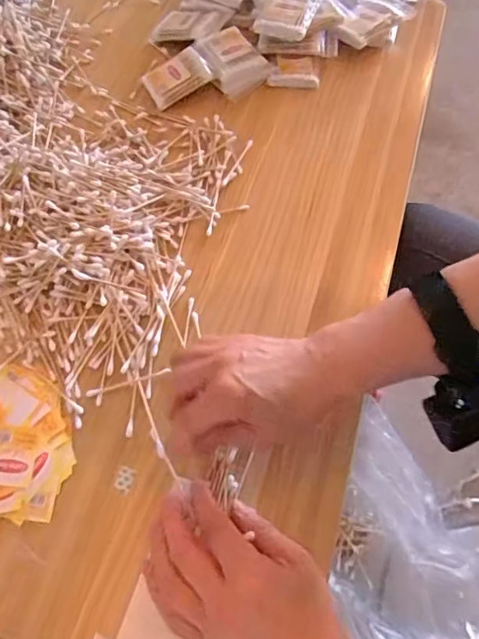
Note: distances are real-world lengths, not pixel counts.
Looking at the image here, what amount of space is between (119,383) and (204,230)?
17.1cm

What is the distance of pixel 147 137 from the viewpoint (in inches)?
21.75

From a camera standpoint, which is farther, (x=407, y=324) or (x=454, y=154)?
(x=454, y=154)

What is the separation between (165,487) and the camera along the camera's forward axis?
431mm

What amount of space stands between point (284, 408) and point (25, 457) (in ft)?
0.710

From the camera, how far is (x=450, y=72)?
1.249 m

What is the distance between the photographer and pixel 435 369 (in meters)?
0.365

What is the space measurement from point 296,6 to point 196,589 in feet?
1.949

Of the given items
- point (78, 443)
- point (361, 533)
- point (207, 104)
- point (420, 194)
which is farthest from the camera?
point (420, 194)

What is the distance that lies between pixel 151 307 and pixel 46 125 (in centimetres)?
26.3

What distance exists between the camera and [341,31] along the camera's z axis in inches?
23.91

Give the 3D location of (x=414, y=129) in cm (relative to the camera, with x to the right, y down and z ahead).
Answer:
(21.2, -23.4, 60.7)

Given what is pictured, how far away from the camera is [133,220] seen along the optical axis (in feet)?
1.611

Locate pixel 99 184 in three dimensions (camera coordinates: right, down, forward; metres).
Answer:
(-0.140, -0.137, 0.489)

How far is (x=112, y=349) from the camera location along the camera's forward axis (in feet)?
1.525

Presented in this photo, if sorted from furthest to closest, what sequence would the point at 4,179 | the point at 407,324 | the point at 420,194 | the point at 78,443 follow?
1. the point at 420,194
2. the point at 4,179
3. the point at 78,443
4. the point at 407,324

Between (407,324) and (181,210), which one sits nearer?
(407,324)

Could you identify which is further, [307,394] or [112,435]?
[112,435]

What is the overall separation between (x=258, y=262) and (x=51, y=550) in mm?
295

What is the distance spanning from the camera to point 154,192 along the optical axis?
512 millimetres

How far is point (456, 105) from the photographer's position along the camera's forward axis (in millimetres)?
1253

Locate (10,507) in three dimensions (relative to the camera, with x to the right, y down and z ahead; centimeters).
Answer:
(-17.8, 14.0, 41.6)

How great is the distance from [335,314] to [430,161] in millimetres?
881
